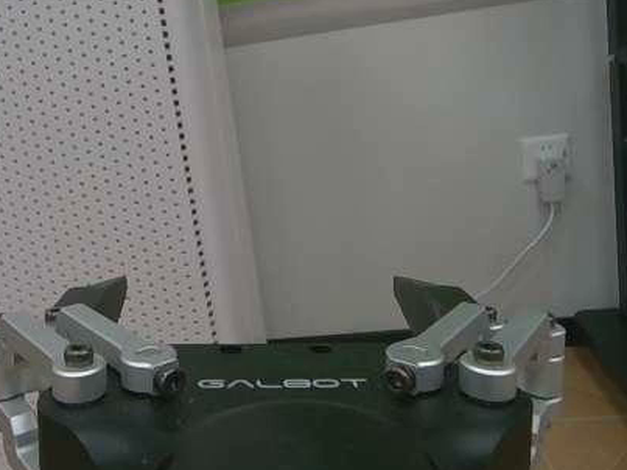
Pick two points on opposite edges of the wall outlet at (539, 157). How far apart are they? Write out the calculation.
Real size ≈ 8.5 cm
Edge pixels: (522, 159), (570, 155)
Apparent size = √((570 − 522)² + (159 − 155)²) = 48 px
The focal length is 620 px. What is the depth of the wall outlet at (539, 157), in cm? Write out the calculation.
Depth = focal length × real size ÷ apparent size = 620 × 8.5 ÷ 48 = 109.8 cm
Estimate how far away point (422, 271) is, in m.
1.246
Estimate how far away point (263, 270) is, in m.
1.293
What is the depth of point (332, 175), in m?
1.235
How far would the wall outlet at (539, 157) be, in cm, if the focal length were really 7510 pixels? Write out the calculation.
Depth = focal length × real size ÷ apparent size = 7510 × 8.5 ÷ 48 = 1329.9 cm
